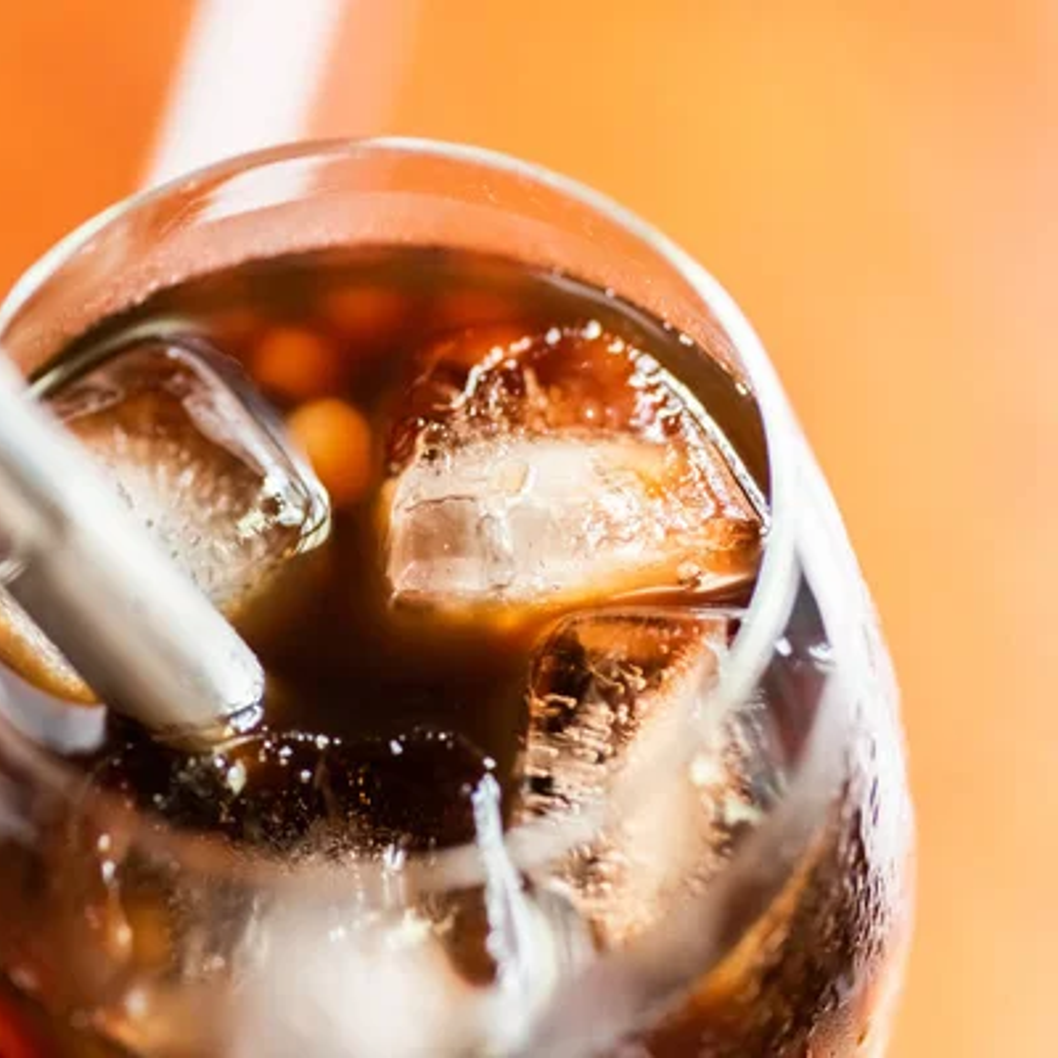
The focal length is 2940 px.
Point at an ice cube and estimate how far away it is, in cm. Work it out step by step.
Position in the image: (556, 477)
Edge pixels: (390, 458), (755, 501)
Size in pixels = √((755 - 390)² + (501 - 458)²) = 368 px
Real size ≈ 2.9 cm
Distance from the camera = focal length × real size / size in pixels = 2940 × 2.9 / 368 = 23.2 cm
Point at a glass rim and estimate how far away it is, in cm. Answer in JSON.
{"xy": [733, 662], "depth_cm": 20.6}
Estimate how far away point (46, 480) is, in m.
0.189
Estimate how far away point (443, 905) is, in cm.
19.6
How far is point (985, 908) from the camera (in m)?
0.273
